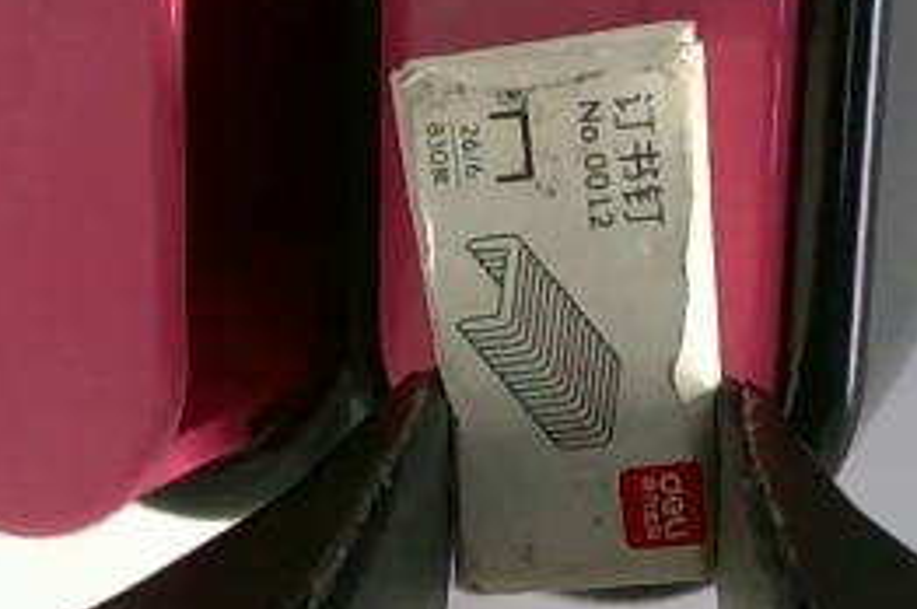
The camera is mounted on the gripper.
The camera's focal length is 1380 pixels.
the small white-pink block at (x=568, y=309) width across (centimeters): 3
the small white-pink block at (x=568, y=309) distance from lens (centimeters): 14
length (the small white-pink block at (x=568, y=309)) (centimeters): 5
